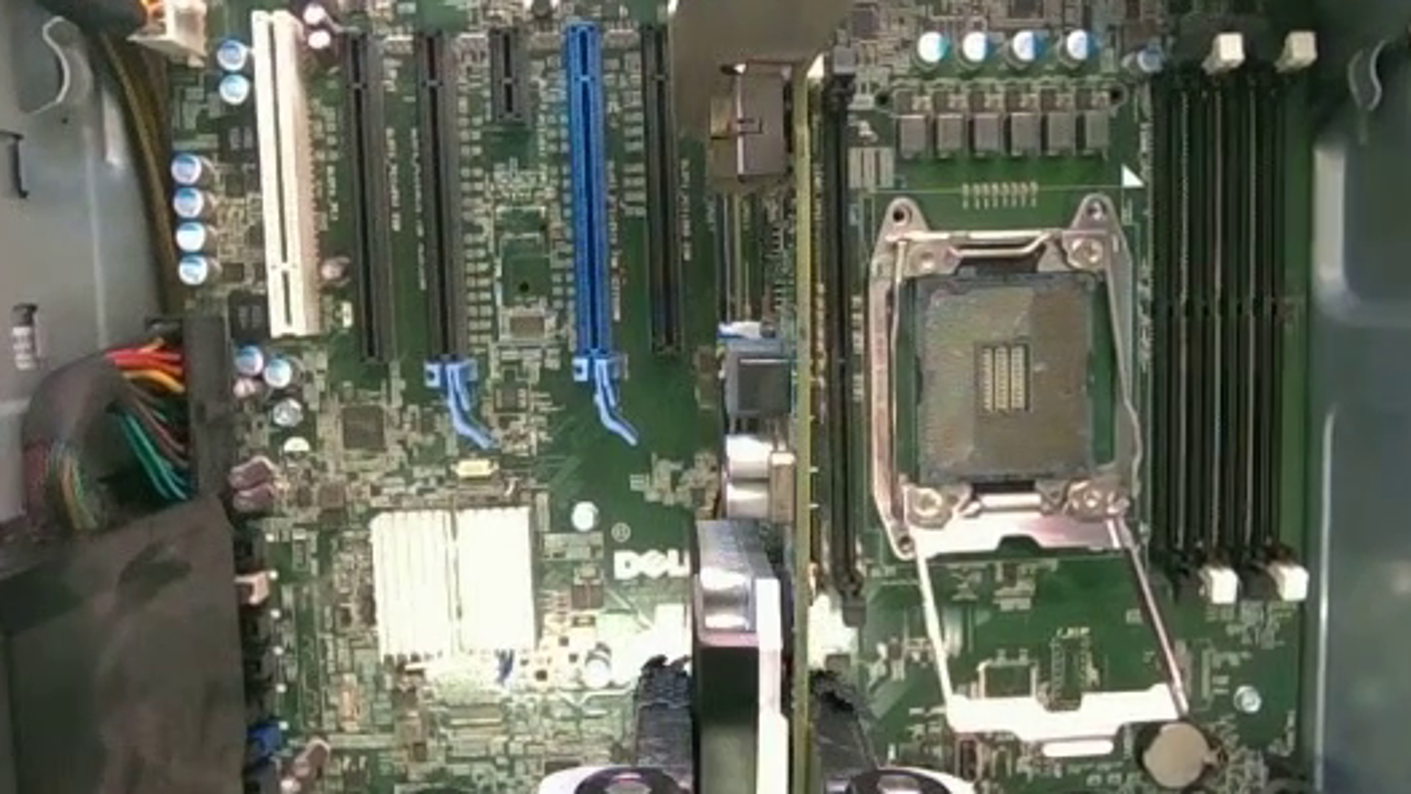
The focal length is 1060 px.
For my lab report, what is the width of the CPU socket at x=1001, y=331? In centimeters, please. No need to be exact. 8 centimeters
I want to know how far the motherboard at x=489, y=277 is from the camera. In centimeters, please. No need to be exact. 30 centimeters
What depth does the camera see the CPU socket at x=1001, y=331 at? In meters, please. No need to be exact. 0.30 meters
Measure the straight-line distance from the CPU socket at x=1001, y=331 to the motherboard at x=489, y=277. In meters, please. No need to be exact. 0.15 meters
